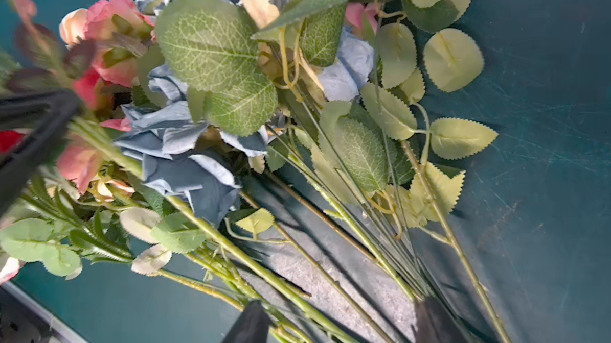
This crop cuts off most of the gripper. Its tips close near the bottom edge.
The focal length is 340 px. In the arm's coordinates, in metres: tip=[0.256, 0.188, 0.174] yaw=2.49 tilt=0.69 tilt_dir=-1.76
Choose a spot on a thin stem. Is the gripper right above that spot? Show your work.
Thin stem: at (422, 177)
Spot straight below the gripper: (412, 240)
Offset right in the picture ≈ 0.008 m
Offset up in the picture ≈ 0.040 m
Picture right, in the arm's axes = (cos(yaw), sin(yaw)) = (cos(2.49), sin(2.49)) = (-0.795, 0.606)
Picture up, in the arm's axes = (-sin(yaw), cos(yaw)) = (-0.606, -0.795)
Move = offset right * picture right + offset up * picture up = 0.008 * (-0.795, 0.606) + 0.040 * (-0.606, -0.795) = (-0.031, -0.027) m
Target = tip + move = (0.256, 0.188) + (-0.031, -0.027) = (0.225, 0.161) m
Distance to move = sqrt((-0.031)^2 + (-0.027)^2) = 0.041 m
Lined up (within 0.02 m)? 0.041 >= 0.02, so no
